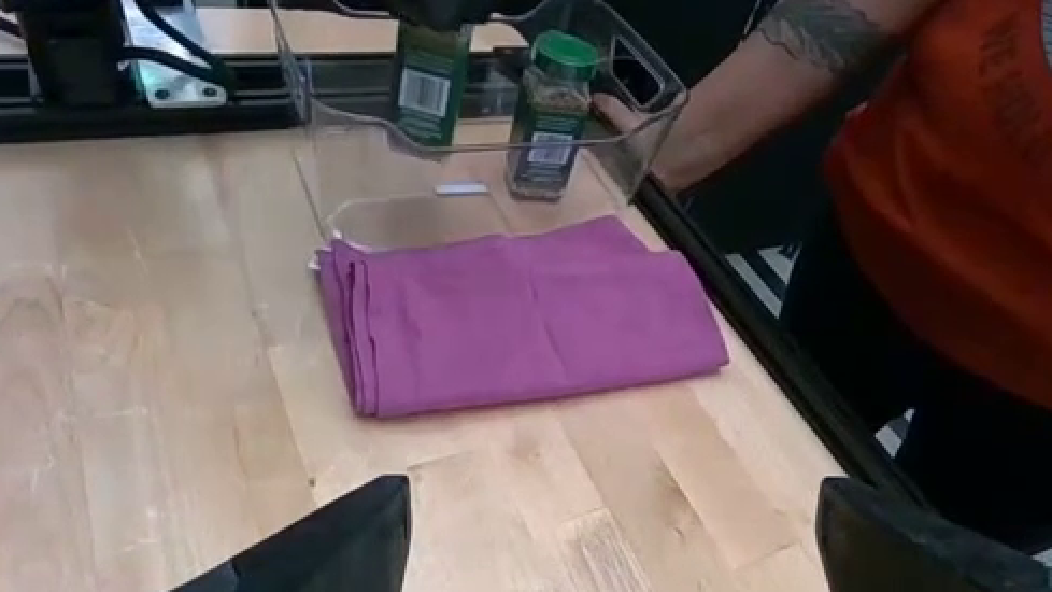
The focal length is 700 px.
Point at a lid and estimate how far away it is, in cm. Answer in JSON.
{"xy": [566, 54], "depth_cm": 46.0}
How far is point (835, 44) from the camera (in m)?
0.523
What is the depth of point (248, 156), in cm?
49.0
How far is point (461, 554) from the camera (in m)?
0.338
